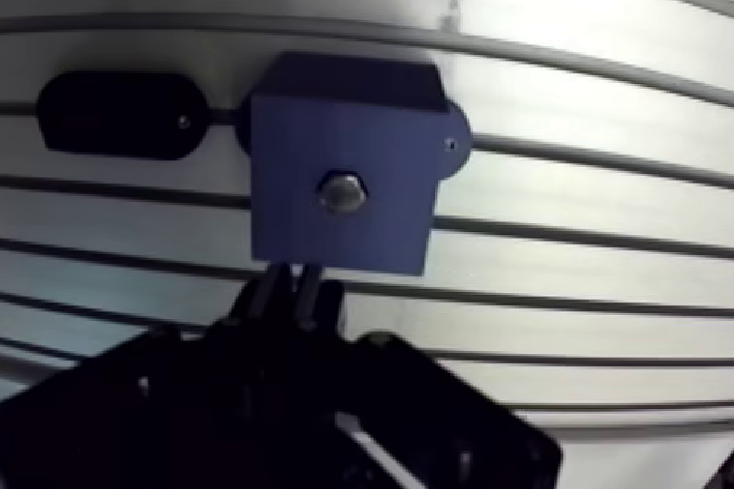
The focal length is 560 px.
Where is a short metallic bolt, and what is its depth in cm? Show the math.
Pixel: (340, 189)
Opposite edges: (318, 192), (366, 192)
Span in pixels = 366 − 318 = 48 px
Physical span ≈ 1.9 cm
Depth = focal length × physical span ÷ span in pixels = 560 × 1.9 ÷ 48 = 22.2 cm
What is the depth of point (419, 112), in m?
0.20
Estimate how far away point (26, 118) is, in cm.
26.8
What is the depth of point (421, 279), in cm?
32.8
